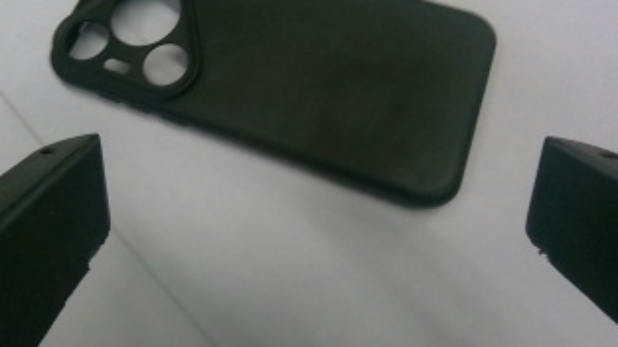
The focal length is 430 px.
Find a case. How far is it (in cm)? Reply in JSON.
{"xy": [283, 60], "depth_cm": 16.4}
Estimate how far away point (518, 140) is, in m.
0.155
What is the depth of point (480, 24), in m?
0.163
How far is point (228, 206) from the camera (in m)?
0.157
